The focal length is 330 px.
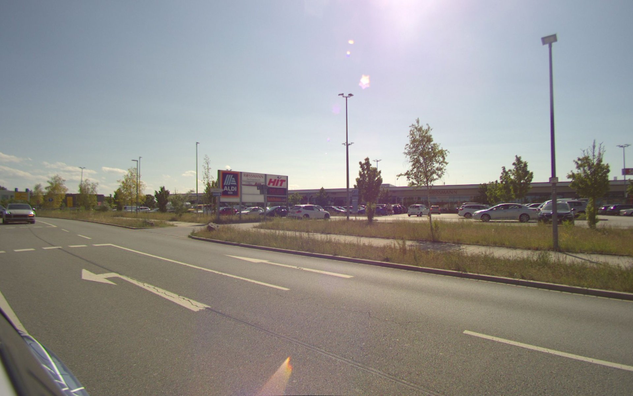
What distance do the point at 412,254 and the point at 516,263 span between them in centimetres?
260

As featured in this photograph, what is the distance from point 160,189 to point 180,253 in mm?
47273

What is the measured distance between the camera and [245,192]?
31.1 meters

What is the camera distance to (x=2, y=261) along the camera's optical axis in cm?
876

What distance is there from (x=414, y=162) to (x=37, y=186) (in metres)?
87.5

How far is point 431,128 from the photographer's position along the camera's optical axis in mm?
15650

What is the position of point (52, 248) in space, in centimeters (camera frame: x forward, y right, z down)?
(1156, -909, 177)

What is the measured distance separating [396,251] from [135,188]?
4729 centimetres

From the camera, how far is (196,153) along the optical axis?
4754 centimetres

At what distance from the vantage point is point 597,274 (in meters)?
7.51

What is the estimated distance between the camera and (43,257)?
31.6ft

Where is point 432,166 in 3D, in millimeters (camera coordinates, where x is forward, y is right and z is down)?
(15893, 5833, -1411)

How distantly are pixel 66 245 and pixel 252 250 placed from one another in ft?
23.9

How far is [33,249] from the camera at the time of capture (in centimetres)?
1144

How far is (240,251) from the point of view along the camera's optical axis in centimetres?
1147

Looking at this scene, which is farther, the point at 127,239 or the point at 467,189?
the point at 467,189

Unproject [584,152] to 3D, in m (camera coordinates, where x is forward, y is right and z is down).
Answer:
(16.63, 13.78, -2.20)

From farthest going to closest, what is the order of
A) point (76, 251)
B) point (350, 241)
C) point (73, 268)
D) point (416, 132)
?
point (416, 132)
point (350, 241)
point (76, 251)
point (73, 268)

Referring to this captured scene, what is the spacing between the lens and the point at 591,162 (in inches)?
655

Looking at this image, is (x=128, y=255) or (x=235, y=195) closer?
(x=128, y=255)

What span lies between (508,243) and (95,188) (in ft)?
222

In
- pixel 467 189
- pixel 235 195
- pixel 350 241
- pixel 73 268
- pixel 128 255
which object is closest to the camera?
pixel 73 268

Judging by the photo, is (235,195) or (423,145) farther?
(235,195)
